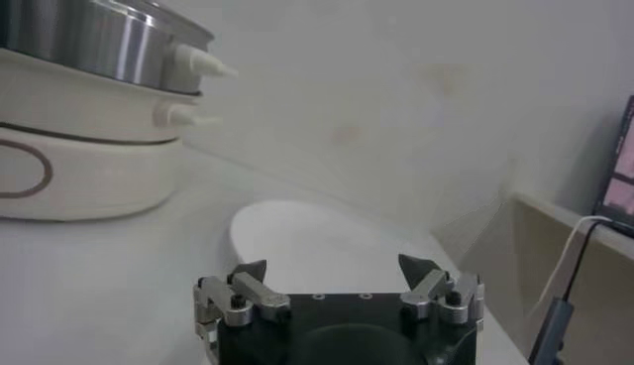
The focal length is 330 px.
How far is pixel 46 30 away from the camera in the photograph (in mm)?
248

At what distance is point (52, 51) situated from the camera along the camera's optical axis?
0.832 feet

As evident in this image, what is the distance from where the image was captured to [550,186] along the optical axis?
2.364 feet

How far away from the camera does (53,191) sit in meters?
0.292

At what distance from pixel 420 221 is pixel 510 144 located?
25.4 centimetres

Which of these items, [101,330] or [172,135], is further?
[172,135]

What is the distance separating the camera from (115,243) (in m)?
0.321

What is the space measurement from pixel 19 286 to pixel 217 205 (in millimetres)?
263

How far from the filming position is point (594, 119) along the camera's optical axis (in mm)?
683

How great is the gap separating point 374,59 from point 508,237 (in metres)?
0.506

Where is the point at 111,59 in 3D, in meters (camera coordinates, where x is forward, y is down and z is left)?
(0.280, -0.112, 0.180)

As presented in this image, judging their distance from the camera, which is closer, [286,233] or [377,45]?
[286,233]

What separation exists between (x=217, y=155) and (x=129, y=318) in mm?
521

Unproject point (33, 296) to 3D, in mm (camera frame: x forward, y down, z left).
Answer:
(233, 77, 207)

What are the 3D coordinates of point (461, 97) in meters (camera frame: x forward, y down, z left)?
(0.680, -0.190, -0.296)

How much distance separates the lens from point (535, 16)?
0.637 metres

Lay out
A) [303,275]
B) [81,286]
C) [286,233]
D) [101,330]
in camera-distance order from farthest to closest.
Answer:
[286,233]
[303,275]
[81,286]
[101,330]

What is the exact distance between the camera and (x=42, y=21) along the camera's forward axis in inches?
9.65

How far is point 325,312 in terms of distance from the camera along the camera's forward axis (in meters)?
0.151

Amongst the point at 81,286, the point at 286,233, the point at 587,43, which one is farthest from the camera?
the point at 587,43

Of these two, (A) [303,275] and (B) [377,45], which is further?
(B) [377,45]

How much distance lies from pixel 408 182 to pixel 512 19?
38.0 cm

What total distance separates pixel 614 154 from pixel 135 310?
0.847 metres
